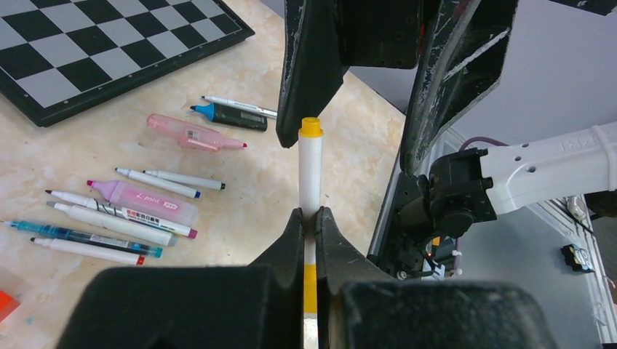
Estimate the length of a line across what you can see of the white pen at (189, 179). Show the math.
Real size ~ 8.4 cm
Edges: (143, 172), (225, 186)
Apparent size = sqrt((225 - 143)**2 + (186 - 172)**2) = 83 px
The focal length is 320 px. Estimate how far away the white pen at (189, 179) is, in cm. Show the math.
Depth = focal length * real size / apparent size = 320 * 8.4 / 83 = 32.4 cm
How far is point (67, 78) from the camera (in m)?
0.314
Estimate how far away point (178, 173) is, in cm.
34.7
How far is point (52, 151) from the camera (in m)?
0.295
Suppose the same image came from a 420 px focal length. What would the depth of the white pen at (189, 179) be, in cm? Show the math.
Depth = focal length * real size / apparent size = 420 * 8.4 / 83 = 42.5 cm
